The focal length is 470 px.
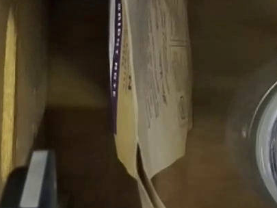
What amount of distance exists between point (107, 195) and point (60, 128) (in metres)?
0.063

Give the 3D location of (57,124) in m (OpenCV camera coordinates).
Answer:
(-0.063, 0.016, 0.358)

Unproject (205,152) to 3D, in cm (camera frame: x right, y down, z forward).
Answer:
(4.8, 3.6, 35.3)

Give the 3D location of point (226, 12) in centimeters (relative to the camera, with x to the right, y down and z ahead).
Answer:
(6.2, -6.6, 34.7)

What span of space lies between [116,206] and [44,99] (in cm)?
9.9

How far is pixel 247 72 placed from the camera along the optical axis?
34.8cm

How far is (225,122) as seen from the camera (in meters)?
0.351

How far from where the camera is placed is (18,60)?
28.1 cm

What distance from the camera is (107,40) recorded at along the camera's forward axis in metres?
0.353

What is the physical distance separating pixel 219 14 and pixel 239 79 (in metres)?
0.049

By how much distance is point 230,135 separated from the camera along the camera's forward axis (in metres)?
0.352

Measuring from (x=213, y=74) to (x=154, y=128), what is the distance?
14.1 centimetres

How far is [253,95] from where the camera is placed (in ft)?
1.037

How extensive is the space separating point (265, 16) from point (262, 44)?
0.065 feet

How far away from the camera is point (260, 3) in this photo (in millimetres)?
345

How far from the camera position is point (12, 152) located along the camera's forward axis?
0.278 metres

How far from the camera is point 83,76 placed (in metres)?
0.355
